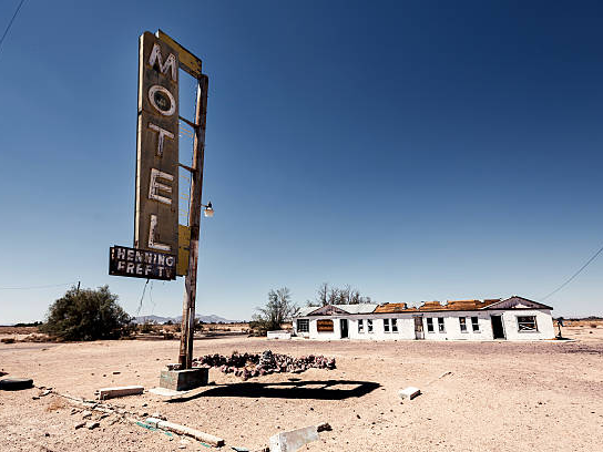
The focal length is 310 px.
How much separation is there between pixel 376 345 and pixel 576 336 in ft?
79.1

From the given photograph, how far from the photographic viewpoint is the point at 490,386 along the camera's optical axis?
11039 millimetres

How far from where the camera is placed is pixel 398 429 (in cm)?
692

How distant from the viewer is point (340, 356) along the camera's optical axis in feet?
65.7

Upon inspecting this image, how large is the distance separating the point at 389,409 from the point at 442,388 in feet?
11.0

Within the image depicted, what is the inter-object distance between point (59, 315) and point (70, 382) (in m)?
39.4

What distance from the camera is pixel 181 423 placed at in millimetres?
7009

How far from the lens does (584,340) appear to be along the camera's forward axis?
3008cm

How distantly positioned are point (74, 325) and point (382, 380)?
44364mm

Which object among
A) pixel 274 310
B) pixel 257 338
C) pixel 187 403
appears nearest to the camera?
pixel 187 403

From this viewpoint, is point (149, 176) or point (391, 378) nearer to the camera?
point (149, 176)

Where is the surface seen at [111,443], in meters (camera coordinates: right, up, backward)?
(-3.63, -4.15, -5.83)

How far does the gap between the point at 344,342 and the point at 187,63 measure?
2962 cm

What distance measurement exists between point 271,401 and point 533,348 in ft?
78.8

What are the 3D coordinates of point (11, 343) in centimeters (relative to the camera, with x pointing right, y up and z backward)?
(-3267, -1329, -3399)

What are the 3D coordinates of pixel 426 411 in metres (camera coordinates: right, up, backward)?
(3.18, -4.76, -8.18)

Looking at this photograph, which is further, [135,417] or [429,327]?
[429,327]

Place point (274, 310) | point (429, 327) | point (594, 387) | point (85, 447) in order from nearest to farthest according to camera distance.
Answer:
point (85, 447), point (594, 387), point (429, 327), point (274, 310)

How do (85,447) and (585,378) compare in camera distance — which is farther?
(585,378)

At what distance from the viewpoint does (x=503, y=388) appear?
10.7 m

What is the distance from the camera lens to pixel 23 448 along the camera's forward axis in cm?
552

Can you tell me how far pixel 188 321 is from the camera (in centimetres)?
1078

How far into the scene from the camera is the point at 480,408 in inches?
333
